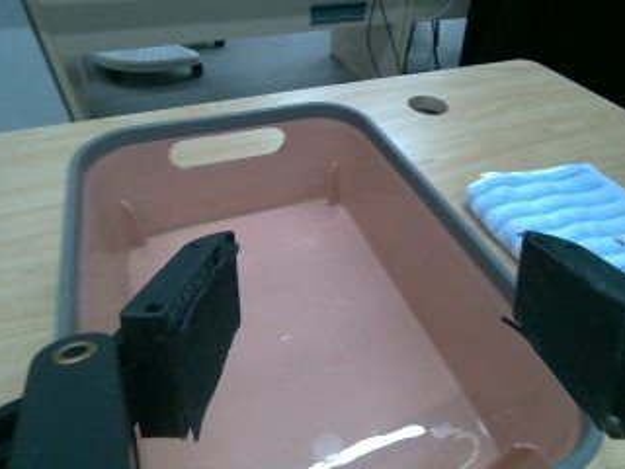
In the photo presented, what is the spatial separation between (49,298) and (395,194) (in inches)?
9.44

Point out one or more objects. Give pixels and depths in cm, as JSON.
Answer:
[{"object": "bin", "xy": [213, 122], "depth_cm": 29.8}, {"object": "towel", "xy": [590, 219], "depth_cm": 34.3}]

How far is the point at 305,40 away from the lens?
2183 millimetres

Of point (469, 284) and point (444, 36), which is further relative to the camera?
point (444, 36)

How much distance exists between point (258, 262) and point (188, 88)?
1.62m

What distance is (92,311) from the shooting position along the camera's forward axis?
201 mm

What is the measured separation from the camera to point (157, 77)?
1.81m

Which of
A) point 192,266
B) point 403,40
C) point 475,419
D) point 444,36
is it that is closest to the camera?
point 192,266

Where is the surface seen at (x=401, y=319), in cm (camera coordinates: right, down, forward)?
(6.0, 5.7, 28.0)

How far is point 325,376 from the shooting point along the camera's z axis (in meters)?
0.25

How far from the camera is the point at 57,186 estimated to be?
374 millimetres

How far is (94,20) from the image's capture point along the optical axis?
3.948ft

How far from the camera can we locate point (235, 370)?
0.25m

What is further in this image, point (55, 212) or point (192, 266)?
point (55, 212)

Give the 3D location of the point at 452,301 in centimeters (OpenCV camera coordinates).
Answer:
(8.0, 3.9, 23.9)

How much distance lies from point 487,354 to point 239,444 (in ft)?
0.45

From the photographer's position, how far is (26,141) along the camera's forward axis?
42.6cm

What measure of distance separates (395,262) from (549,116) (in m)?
0.36
